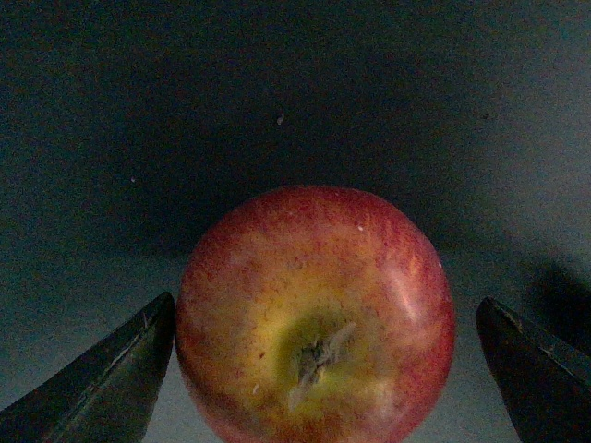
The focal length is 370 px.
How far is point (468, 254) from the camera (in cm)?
13.5
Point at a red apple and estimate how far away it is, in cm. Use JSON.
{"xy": [313, 314], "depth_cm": 7.1}
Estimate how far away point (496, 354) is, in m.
0.091
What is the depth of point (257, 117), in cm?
13.1
